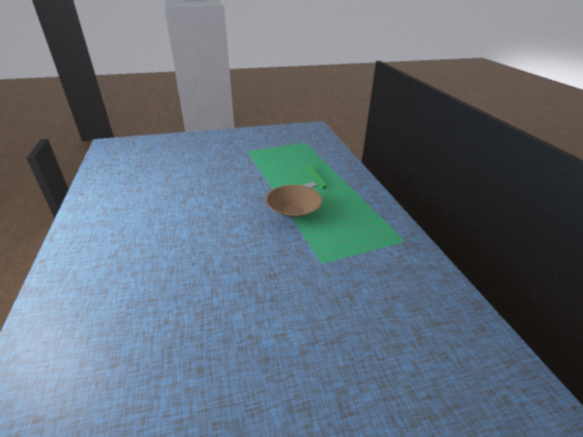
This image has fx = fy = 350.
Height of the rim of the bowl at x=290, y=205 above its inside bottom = 43 mm
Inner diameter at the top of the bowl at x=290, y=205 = 157 mm
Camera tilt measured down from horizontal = 36°
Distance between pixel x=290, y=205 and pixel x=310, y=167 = 246 mm
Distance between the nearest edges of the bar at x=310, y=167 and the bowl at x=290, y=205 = 88 mm
